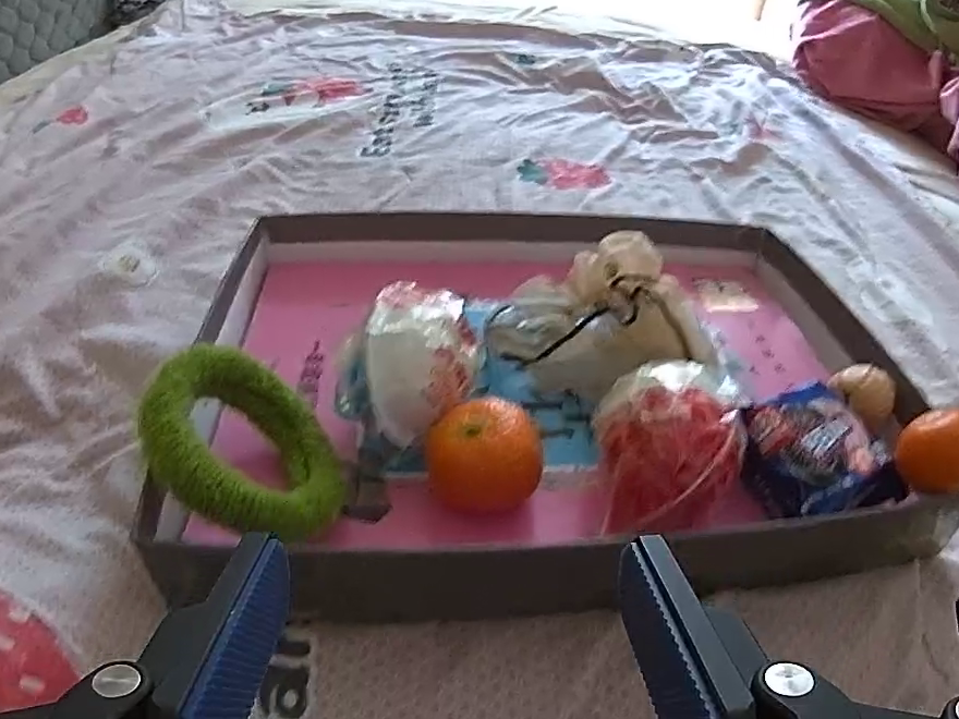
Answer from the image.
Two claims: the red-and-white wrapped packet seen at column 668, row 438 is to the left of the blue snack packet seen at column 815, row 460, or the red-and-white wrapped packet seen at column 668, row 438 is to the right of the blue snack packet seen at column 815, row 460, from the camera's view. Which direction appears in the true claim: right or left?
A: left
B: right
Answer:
A
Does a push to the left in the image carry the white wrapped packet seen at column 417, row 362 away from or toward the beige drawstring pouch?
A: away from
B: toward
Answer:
A
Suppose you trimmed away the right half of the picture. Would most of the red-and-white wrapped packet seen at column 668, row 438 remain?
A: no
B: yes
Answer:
A
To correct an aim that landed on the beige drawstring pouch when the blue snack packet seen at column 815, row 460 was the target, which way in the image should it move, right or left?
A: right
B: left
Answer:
A
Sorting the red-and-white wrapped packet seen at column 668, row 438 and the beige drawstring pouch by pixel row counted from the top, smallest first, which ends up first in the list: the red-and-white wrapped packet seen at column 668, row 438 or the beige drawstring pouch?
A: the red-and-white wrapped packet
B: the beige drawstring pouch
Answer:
B
